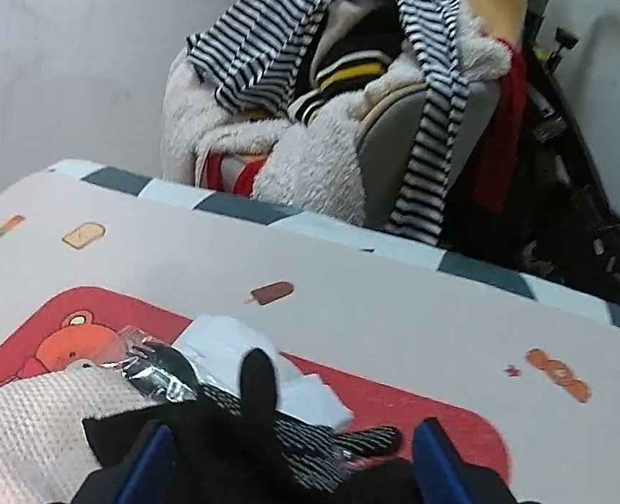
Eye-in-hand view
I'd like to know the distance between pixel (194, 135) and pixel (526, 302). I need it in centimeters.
around 65.5 cm
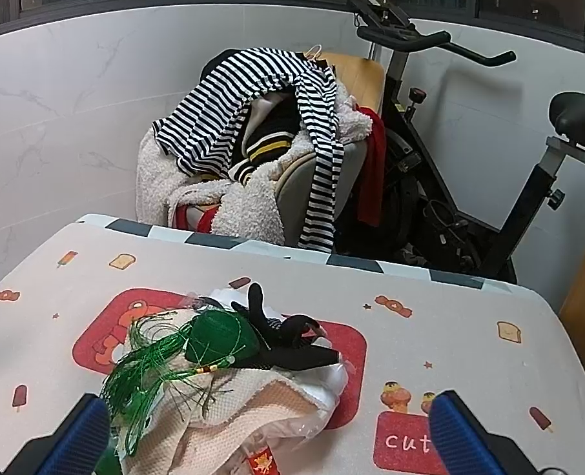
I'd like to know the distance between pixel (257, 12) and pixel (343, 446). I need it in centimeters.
around 135.0 cm
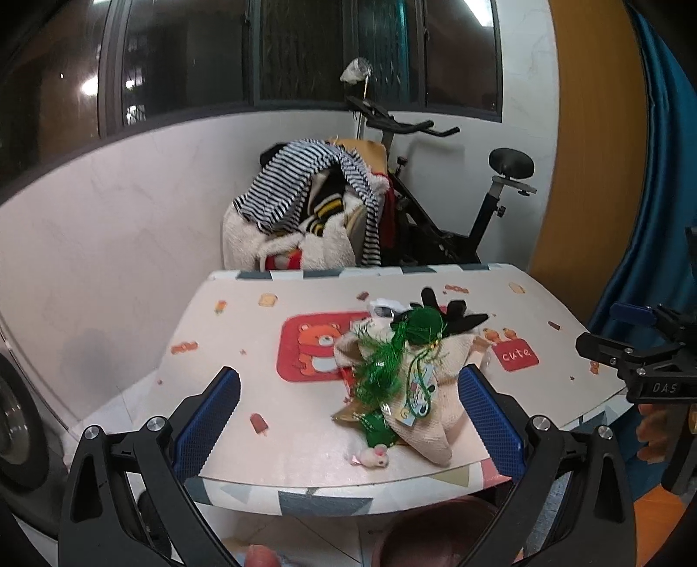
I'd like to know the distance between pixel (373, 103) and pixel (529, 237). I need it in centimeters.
around 108.0 cm
